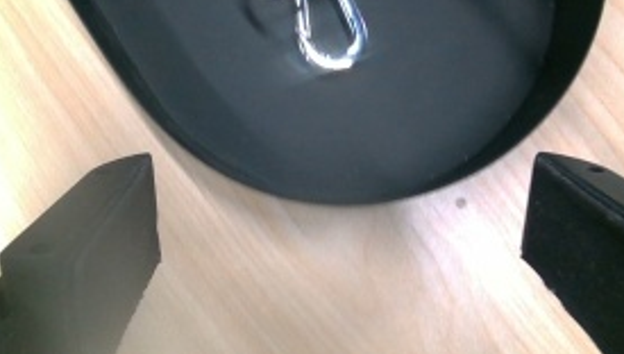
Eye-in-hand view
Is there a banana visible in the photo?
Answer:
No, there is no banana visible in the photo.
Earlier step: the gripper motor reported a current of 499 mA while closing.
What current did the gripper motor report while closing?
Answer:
The gripper motor reported a current of 499 mA while closing.
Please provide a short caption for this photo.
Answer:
A shiny metal clip rests in a dark container on a light wooden surface, viewed from between two black gripper fingers.
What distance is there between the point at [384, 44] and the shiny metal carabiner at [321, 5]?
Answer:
26 millimetres
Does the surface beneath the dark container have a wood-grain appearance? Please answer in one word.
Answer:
Yes
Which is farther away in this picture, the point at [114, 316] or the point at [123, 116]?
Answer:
the point at [123, 116]
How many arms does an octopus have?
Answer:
An octopus has eight arms.
